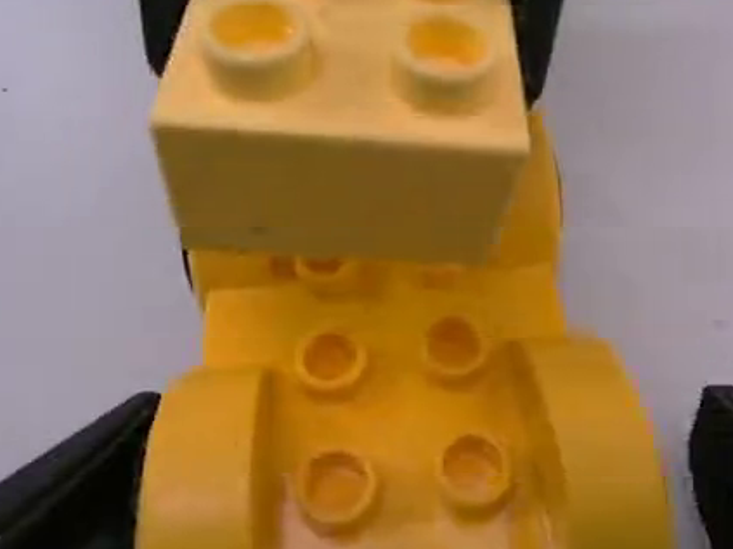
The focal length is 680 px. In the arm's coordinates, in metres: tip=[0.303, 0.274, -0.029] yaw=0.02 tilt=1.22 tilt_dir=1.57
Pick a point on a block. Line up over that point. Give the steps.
Block: pixel (337, 186)
Going straight down, the gripper lands at: (438, 428)
Offset right in the image ≈ -0.012 m
Offset up in the image ≈ 0.001 m
Image right, in the arm's axes = (cos(yaw), sin(yaw)) = (cos(0.02), sin(0.02)) = (1.000, 0.020)
Image up, in the arm's axes = (-sin(yaw), cos(yaw)) = (-0.020, 1.000)
Move = offset right × image right + offset up × image up = -0.012 × (1.000, 0.020) + 0.001 × (-0.020, 1.000) = (-0.012, 0.001) m
New position = tip + move = (0.303, 0.274) + (-0.012, 0.001) = (0.291, 0.275) m
Length of the move = √((-0.012)² + 0.001²) = 0.012 m
Lined up before moving (within 0.02 m)? 0.012 < 0.02, so yes
